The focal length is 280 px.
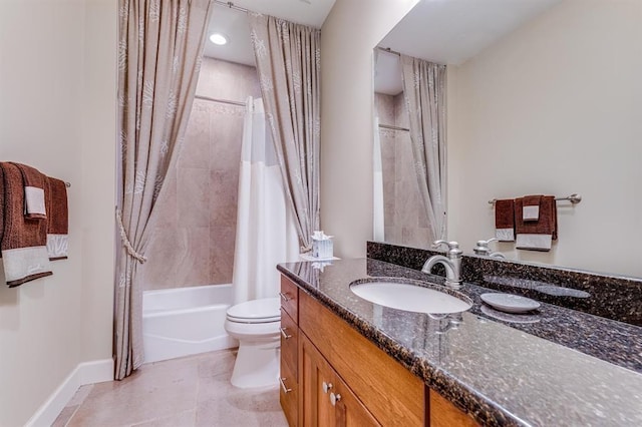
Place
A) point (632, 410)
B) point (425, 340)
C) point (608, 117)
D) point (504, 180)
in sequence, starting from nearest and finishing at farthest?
point (632, 410)
point (425, 340)
point (608, 117)
point (504, 180)

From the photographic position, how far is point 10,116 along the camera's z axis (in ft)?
3.85

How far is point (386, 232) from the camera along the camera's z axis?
1624 mm

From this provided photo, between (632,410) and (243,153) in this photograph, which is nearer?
(632,410)

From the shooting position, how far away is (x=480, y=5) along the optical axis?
3.46 feet

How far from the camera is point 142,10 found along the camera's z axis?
1915 millimetres

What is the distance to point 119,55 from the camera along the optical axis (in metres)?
1.86

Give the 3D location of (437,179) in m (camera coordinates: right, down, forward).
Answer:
(0.53, -0.15, 1.29)

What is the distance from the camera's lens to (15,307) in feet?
3.92

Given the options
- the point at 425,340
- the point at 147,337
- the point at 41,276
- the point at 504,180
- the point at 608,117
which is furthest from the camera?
the point at 147,337

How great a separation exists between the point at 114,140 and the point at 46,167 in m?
0.49

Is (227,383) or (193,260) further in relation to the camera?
(193,260)

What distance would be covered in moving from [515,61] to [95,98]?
2.29m

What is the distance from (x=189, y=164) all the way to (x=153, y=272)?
41.2 inches

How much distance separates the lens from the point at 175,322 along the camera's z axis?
210 centimetres

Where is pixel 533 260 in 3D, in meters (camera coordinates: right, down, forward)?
(0.65, 0.14, 0.87)

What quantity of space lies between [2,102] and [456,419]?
1785mm

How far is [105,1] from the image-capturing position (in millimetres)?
1851

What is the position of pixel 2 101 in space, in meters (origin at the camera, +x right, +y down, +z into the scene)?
(-1.26, -0.44, 1.12)

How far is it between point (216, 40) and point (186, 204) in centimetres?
150

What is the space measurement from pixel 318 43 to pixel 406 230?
6.19ft

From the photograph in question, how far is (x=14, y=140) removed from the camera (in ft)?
3.98

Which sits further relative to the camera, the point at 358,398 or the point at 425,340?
the point at 358,398
